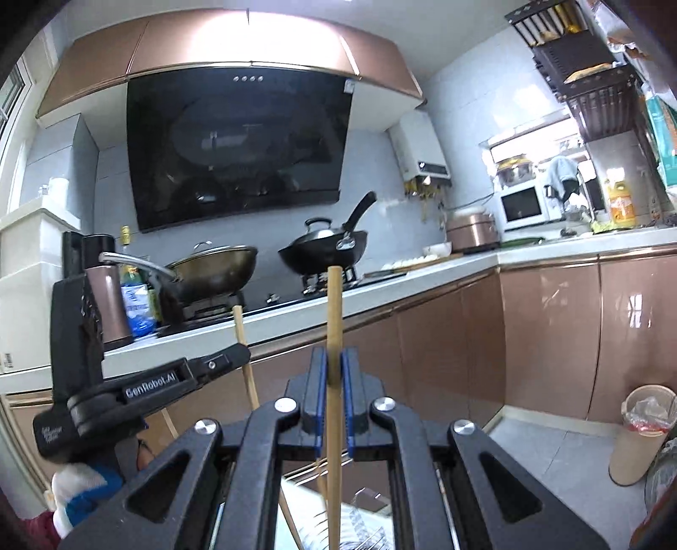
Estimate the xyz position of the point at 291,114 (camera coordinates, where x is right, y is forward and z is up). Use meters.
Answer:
(-0.168, 0.826, 0.653)

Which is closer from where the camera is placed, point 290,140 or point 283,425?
point 283,425

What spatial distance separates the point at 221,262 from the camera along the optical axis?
2.044ft

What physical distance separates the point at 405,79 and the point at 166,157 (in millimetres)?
1162

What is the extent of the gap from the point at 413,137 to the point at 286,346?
4.688 ft

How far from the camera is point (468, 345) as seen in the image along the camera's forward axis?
793mm

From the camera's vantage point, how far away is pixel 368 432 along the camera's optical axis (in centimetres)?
7.1

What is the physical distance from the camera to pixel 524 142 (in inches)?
42.79

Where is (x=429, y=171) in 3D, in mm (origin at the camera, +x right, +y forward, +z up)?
(559, 1369, 677)

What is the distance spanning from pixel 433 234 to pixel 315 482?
148.2 cm

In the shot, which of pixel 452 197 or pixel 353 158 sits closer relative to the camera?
pixel 353 158

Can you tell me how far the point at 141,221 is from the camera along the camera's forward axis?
0.772 meters

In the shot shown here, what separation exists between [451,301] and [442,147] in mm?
1315

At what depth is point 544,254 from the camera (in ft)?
2.351

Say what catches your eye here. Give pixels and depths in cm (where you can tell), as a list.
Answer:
- metal rack [364,525]
- black range hood [237,152]: 82.9 cm
- white microwave [523,207]: 114.9 cm

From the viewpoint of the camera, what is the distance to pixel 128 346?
1.274 feet

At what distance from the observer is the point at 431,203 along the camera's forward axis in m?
1.548

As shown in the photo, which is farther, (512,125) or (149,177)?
(512,125)
